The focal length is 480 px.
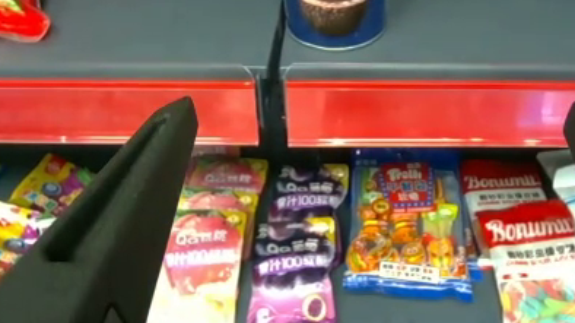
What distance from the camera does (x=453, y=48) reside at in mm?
280

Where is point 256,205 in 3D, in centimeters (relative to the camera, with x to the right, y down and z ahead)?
(-4.1, 6.1, 68.3)

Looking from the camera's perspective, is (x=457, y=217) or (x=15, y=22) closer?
(x=15, y=22)

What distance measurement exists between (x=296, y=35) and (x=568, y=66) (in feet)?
0.538

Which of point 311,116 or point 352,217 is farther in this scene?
point 352,217

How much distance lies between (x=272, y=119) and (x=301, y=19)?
0.063 meters

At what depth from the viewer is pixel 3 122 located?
1.066 ft

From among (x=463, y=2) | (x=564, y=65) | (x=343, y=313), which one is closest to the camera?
(x=564, y=65)

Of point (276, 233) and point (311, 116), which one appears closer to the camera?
point (311, 116)

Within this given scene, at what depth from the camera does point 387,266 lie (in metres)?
0.598

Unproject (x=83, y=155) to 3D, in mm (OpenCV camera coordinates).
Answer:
(-307, -10, 779)

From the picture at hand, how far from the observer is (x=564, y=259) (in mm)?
573

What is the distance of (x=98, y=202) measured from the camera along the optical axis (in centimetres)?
9.6

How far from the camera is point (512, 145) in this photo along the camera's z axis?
271 millimetres

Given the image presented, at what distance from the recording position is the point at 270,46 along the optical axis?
30.1 centimetres

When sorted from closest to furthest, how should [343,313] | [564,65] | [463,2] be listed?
[564,65]
[463,2]
[343,313]

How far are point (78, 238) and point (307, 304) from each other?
53.5 centimetres

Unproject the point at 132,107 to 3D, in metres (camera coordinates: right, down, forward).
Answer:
(-0.093, -0.033, 0.304)

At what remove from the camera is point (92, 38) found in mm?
327

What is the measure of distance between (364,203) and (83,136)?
415mm

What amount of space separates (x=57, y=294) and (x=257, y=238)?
59.2 centimetres

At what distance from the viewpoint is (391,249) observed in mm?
610
